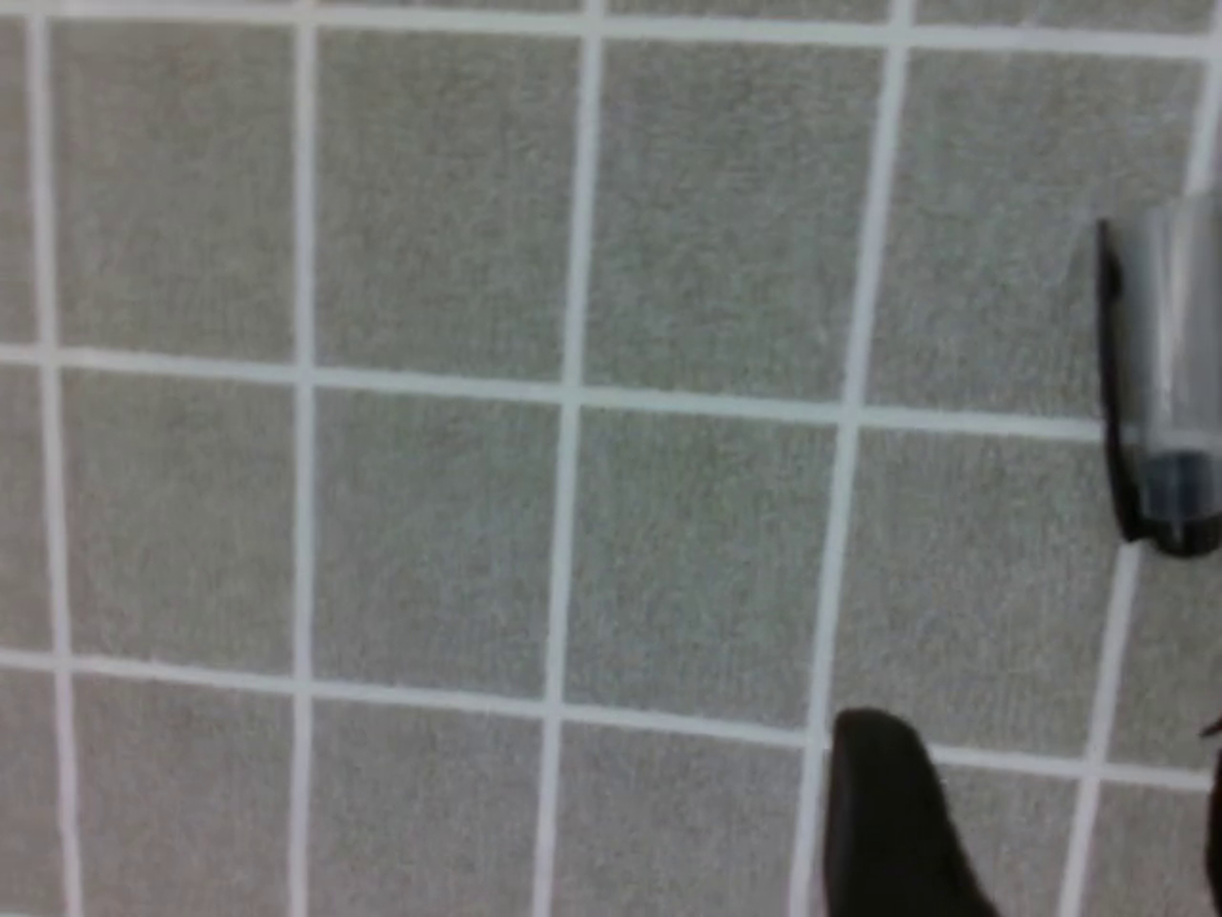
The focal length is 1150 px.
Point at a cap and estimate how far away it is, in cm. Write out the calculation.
Location: (1163, 381)
Edges: (1158, 203), (1158, 549)
Size in the image = 549 - 203 = 346 px
Real size ≈ 4.5 cm
Distance = focal length · real size / size in the image = 1150 · 4.5 / 346 = 15.0 cm
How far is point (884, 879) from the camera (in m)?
0.084
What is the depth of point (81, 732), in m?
0.185
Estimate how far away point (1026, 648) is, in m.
0.163
